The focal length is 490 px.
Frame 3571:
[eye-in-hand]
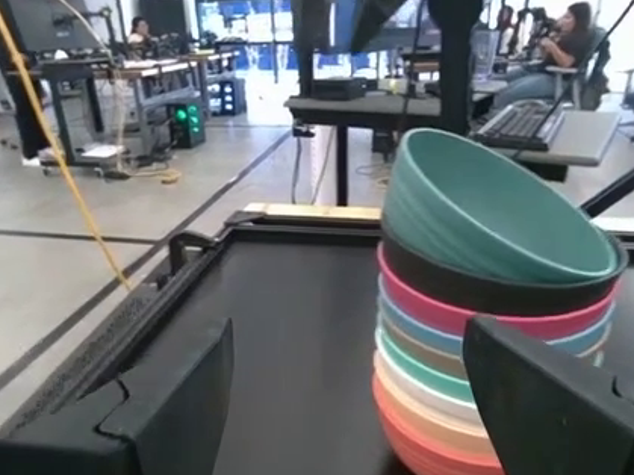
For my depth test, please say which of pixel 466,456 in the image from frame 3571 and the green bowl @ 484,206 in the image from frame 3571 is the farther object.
the green bowl @ 484,206 in the image from frame 3571
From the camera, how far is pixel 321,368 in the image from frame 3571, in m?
~0.51m
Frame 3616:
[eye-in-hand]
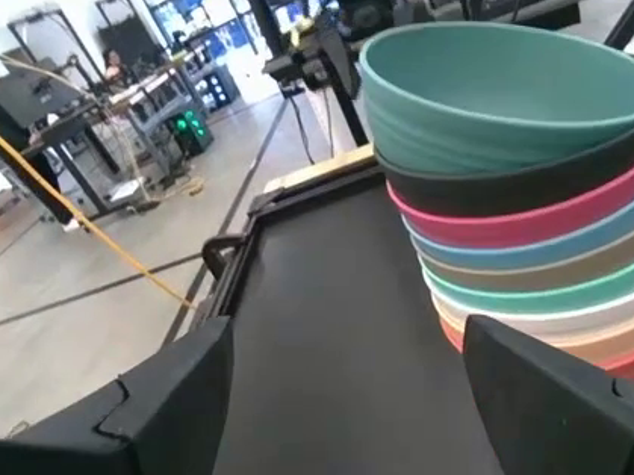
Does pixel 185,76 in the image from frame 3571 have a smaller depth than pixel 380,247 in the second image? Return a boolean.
false
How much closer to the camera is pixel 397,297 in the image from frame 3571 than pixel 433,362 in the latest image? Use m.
0.11m
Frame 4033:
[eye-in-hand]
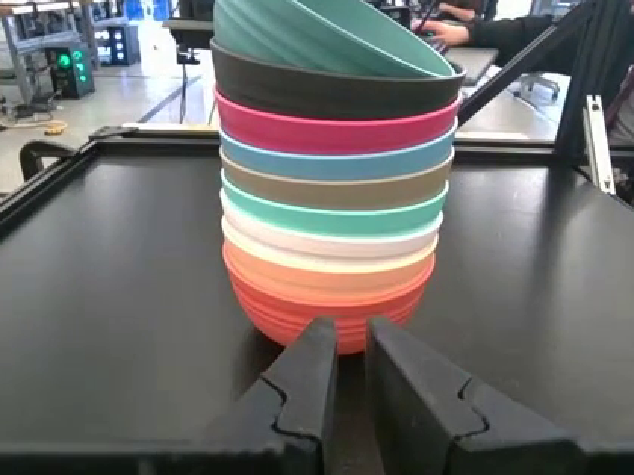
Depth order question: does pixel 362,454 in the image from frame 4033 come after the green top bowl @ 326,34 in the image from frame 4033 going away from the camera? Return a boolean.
true
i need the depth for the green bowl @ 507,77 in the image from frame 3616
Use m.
~0.31m
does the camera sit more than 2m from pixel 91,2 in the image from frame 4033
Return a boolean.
true
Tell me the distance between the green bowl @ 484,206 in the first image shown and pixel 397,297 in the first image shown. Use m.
~0.11m
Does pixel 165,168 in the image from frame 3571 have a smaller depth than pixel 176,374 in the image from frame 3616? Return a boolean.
false
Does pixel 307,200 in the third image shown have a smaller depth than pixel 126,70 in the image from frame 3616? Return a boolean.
true
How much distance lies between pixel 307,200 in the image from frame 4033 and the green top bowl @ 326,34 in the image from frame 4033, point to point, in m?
~0.08m
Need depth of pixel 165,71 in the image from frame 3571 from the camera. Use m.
~4.90m
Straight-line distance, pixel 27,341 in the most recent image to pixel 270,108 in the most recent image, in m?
~0.27m
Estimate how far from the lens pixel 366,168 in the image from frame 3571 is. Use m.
~3.81m
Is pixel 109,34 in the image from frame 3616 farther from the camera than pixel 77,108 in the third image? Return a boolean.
true
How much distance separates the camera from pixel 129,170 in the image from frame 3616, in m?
~4.93m
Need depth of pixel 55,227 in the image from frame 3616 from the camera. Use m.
~5.30m
